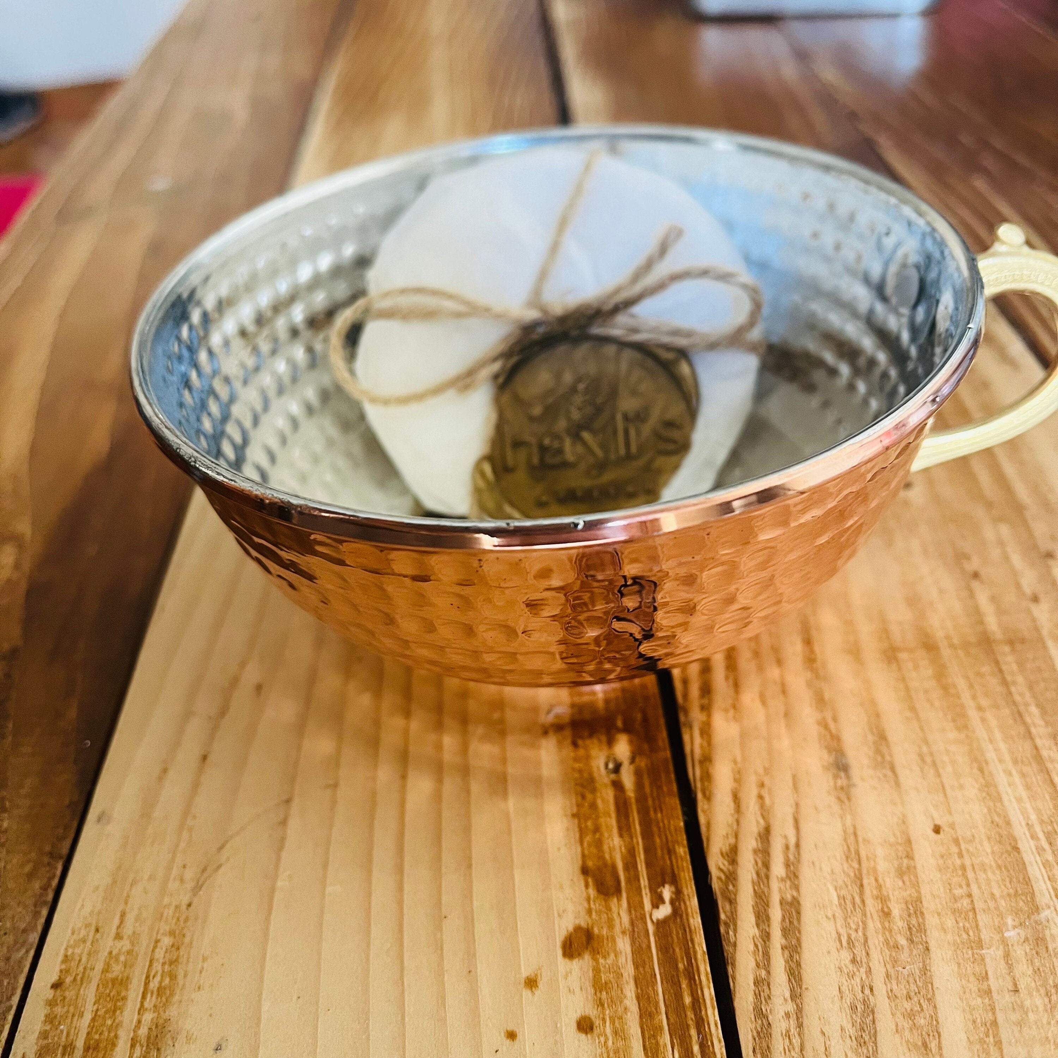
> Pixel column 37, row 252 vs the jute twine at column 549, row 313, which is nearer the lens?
the jute twine at column 549, row 313
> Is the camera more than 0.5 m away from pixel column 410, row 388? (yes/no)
no
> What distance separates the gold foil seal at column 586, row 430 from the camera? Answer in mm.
250 mm
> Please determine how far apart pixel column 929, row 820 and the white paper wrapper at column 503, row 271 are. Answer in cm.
12.8 cm
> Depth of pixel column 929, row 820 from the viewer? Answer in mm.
197 mm
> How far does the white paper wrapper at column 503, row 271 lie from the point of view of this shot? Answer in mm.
256 mm
